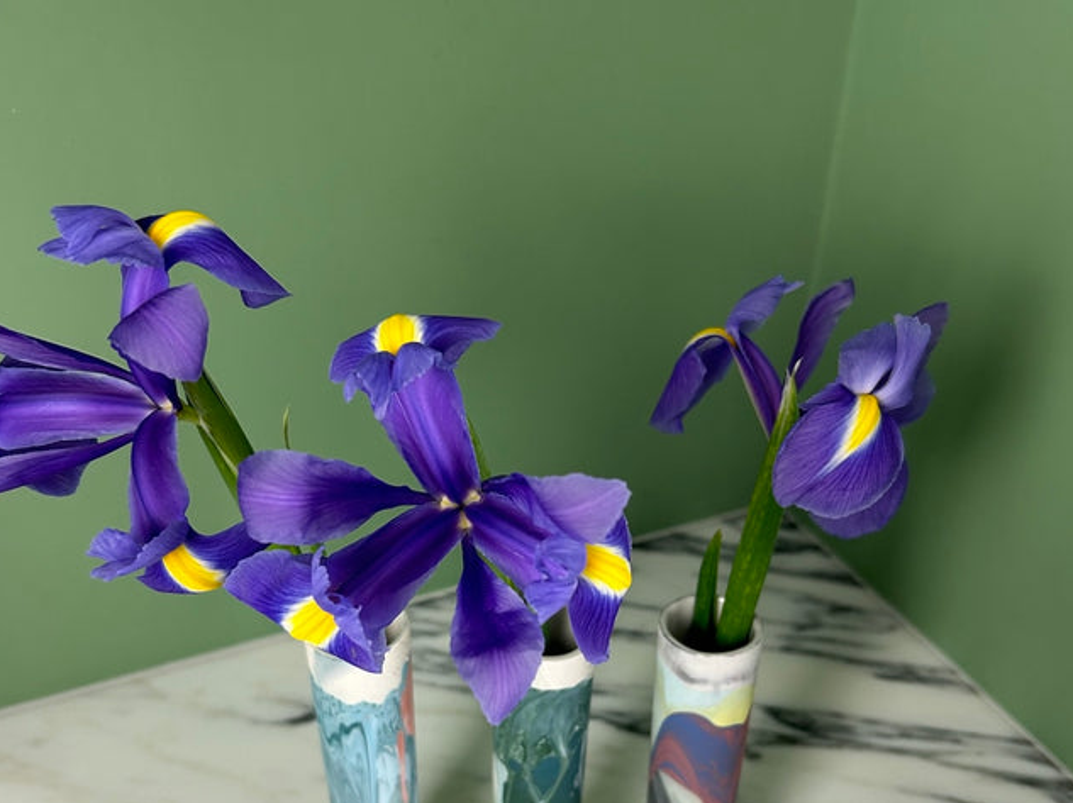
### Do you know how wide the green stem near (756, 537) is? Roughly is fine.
~1 cm

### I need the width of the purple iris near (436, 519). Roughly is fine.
~11 cm

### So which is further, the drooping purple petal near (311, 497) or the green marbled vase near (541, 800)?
the green marbled vase

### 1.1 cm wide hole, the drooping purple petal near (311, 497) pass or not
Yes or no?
no

